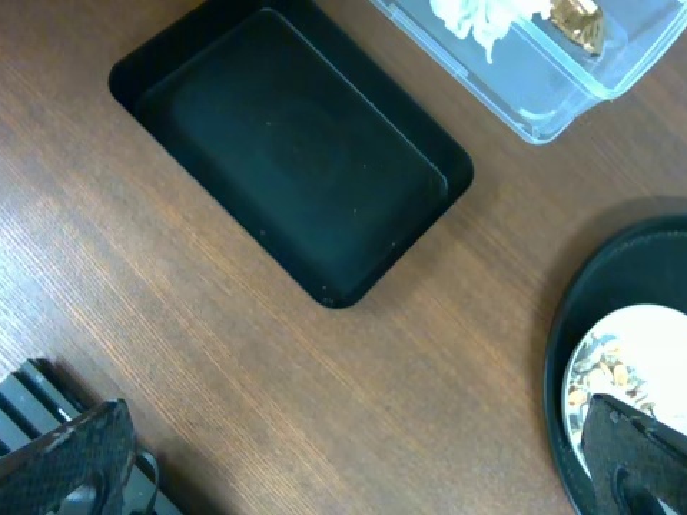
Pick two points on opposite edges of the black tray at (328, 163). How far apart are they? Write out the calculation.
True span ≈ 19.0 cm
Edges: (218, 201), (364, 55)
Span in pixels = √((364 - 218)² + (201 - 55)²) = 206 px
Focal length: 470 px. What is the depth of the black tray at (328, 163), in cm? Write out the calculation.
Depth = focal length × true span / span in pixels = 470 × 19.0 / 206 = 43.3 cm
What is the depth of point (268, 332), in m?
0.38
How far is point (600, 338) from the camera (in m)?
0.42
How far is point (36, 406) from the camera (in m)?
0.33
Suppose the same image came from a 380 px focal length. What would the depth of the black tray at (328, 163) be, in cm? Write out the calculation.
Depth = focal length × true span / span in pixels = 380 × 19.0 / 206 = 35.0 cm
